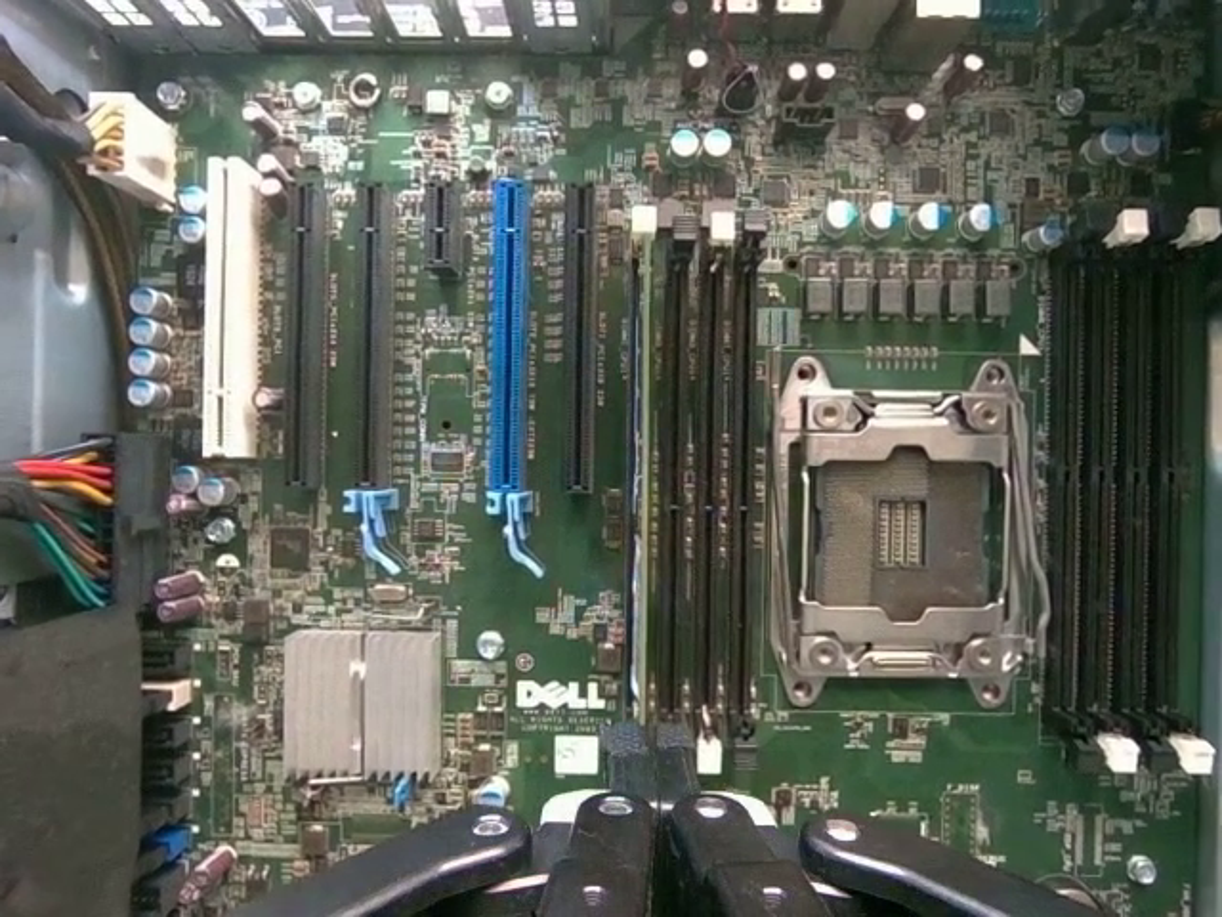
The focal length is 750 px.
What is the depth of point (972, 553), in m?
0.22
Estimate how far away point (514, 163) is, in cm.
22.7
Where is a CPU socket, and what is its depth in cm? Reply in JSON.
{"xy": [898, 577], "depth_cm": 22.2}
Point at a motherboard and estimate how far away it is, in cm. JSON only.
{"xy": [722, 381], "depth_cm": 22.4}
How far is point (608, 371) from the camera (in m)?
0.23
